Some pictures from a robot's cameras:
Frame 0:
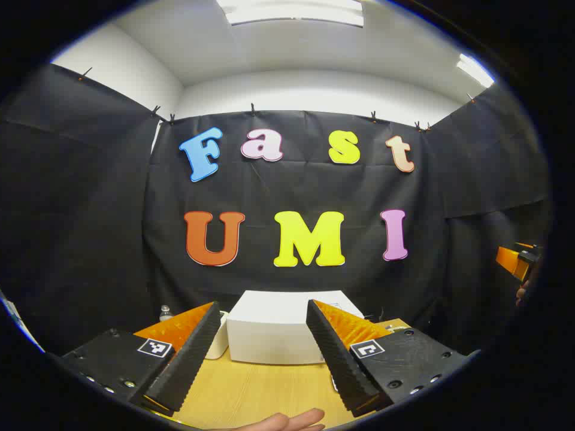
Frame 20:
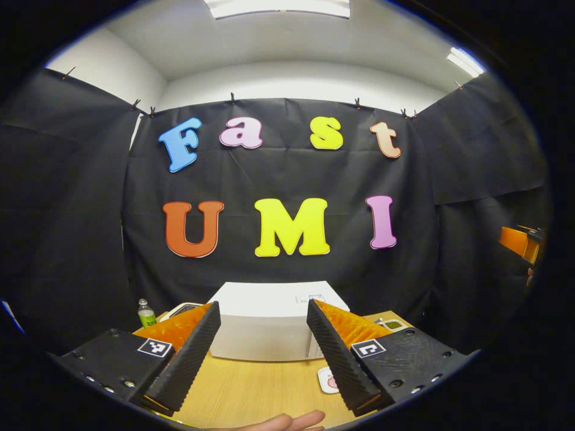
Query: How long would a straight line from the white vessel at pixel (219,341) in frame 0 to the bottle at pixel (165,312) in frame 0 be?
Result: I get 8 inches.
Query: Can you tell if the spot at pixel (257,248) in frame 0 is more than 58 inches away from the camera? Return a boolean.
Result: False
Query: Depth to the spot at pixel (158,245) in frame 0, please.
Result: Maybe 32 inches.
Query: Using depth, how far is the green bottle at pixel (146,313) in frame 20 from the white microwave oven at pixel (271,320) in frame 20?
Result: About 17 inches.
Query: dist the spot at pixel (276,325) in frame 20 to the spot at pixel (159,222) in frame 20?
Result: The distance is about 30 inches.
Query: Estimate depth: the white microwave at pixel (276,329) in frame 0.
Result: The white microwave at pixel (276,329) in frame 0 sits about 17 inches away.
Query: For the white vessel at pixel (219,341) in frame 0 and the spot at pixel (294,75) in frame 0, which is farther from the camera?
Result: Looks like the spot at pixel (294,75) in frame 0.
